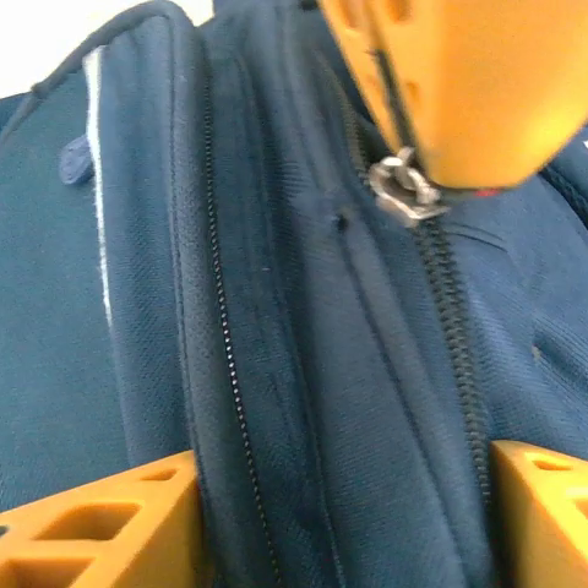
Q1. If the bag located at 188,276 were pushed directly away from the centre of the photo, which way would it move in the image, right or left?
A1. left

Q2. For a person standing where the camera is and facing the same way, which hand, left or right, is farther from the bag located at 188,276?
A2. right

